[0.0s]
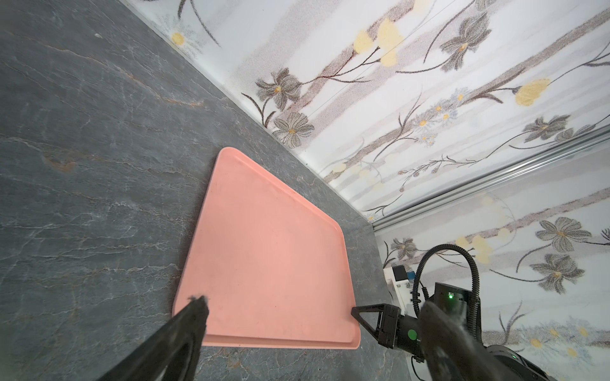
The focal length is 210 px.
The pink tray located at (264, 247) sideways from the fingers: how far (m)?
left: 0.075 m

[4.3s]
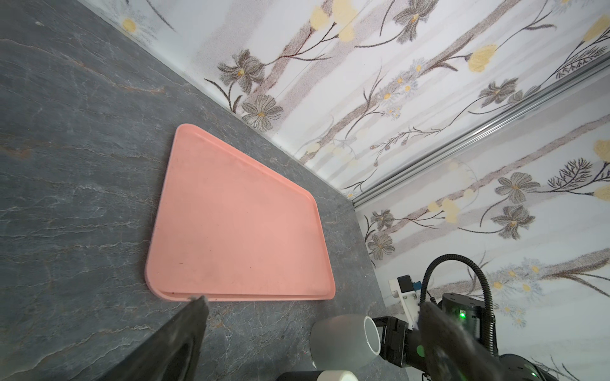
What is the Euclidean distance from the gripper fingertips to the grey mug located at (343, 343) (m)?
about 0.313 m

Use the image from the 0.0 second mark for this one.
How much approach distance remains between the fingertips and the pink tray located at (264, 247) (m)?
about 0.213 m

